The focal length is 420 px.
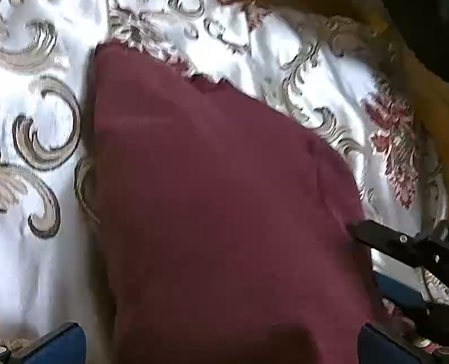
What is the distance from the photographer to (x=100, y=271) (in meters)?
0.21

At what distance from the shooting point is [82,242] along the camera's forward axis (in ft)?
0.70

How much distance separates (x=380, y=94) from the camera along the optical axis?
1.621ft

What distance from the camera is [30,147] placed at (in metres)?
0.22

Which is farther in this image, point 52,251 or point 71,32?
point 71,32

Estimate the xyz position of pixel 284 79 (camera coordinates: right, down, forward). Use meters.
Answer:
(0.066, -0.114, 0.455)

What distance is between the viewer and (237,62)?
1.328 ft

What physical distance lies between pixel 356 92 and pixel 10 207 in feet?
1.34

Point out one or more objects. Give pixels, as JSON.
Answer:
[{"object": "folded maroon garment", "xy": [216, 207]}]

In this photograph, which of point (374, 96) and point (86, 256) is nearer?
point (86, 256)

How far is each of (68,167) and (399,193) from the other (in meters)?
0.40

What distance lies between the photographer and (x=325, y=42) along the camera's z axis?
51.0cm

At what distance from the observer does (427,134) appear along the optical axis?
1.943ft

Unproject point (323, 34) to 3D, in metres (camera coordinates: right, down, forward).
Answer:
(0.127, -0.193, 0.516)

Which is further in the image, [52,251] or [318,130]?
[318,130]

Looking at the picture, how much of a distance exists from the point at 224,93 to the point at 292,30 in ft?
0.79

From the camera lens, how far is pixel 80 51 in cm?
27.3

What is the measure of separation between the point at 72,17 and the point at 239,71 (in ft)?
0.56
